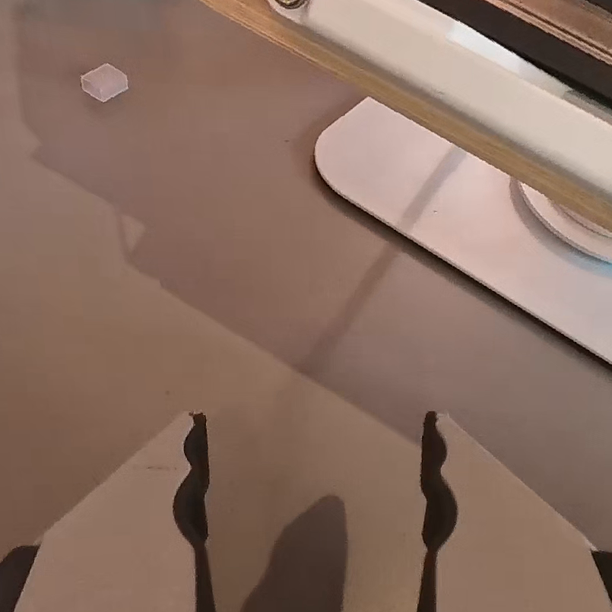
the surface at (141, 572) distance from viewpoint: 8.0 cm.
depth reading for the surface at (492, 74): 15.2 cm.
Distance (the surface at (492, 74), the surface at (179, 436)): 10.4 cm.
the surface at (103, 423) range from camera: 18.4 cm.
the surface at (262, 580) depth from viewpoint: 15.7 cm.
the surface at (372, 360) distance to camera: 21.6 cm.
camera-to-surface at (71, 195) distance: 24.7 cm.
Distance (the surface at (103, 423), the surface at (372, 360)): 9.2 cm.
